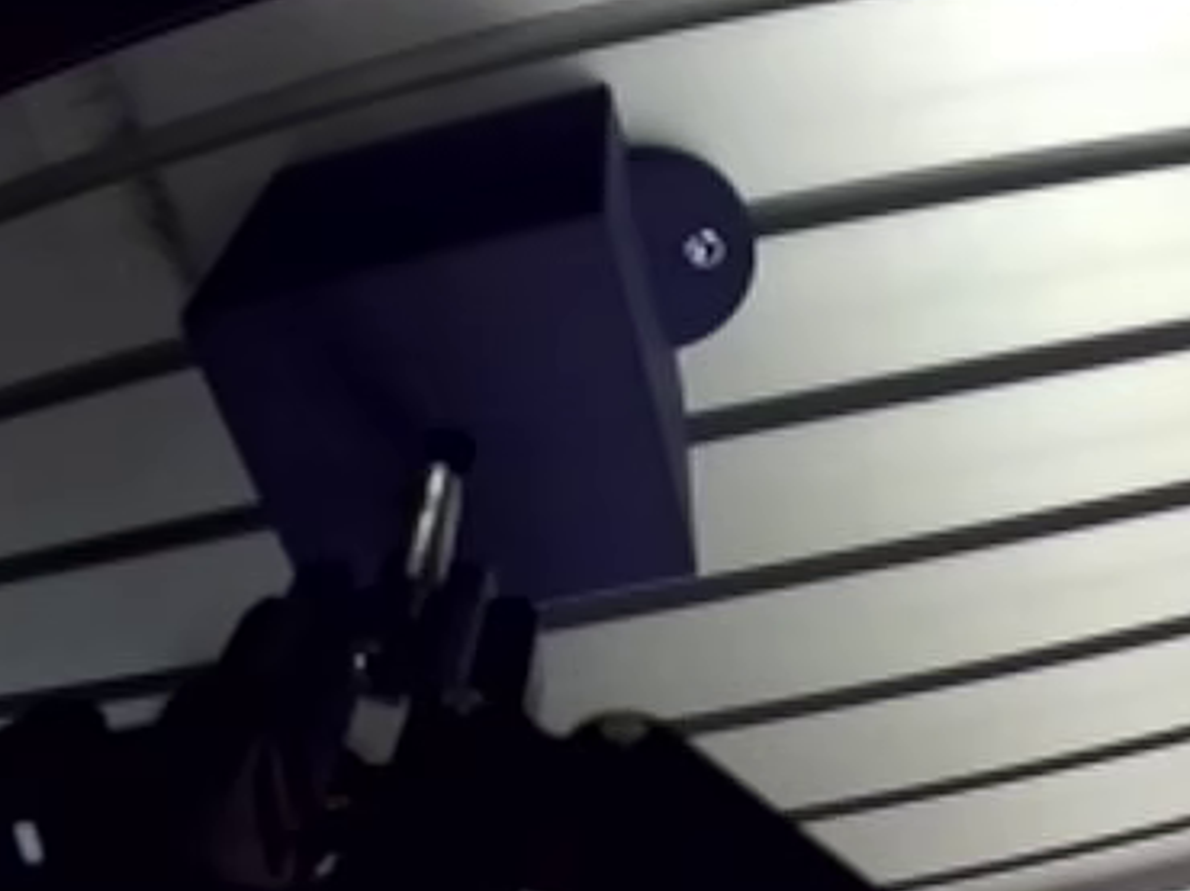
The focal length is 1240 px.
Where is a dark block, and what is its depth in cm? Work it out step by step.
Position in the image: (422, 300)
Edge pixels: (231, 430), (656, 327)
Size in the image = √((656 - 231)² + (430 - 327)²) = 437 px
Physical size ≈ 7.6 cm
Distance from the camera = focal length × physical size / size in the image = 1240 × 7.6 / 437 = 21.6 cm
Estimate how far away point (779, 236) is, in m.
0.265
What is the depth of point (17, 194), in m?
0.261
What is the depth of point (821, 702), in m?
0.354
